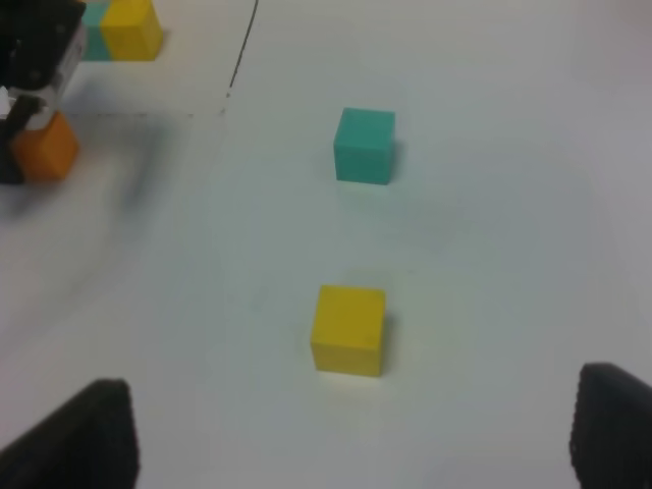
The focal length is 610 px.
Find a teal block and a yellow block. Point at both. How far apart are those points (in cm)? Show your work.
Teal block: pixel (364, 146), depth ≈ 40.5 cm
Yellow block: pixel (348, 328), depth ≈ 32.0 cm
Difference in the image plane ≈ 11.0 cm
Depth difference = 40.5 − 32.0 = 8.5 cm
Straight-line distance = √(difference in the image plane² + depth difference²) = √(11.0² + 8.5²) = 13.9 cm
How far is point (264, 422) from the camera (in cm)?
33.0
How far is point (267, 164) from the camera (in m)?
0.452
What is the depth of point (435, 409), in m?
0.327
